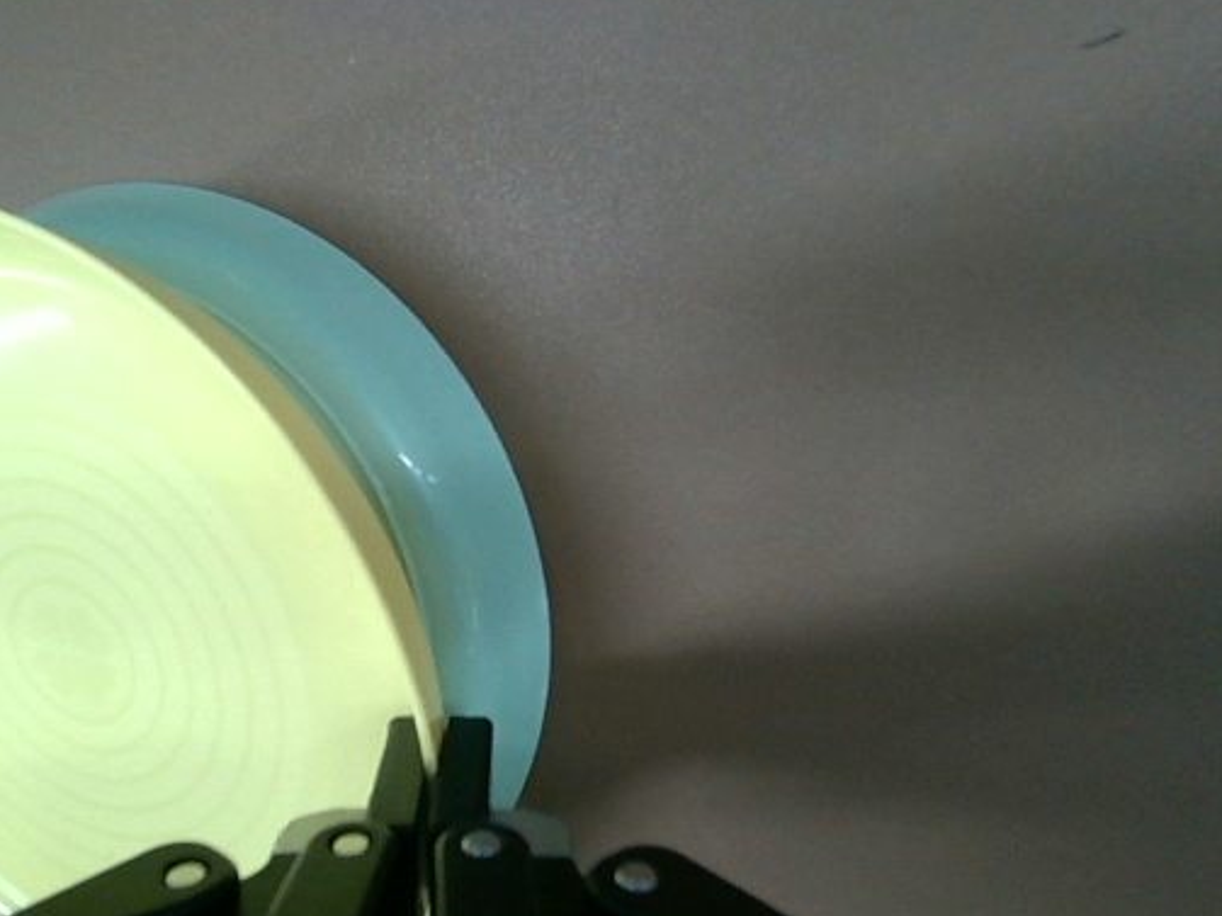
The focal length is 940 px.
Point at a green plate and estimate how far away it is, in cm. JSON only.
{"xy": [431, 458], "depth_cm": 17.6}
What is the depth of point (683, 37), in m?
0.155
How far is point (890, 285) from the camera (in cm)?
15.2
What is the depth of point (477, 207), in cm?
17.2
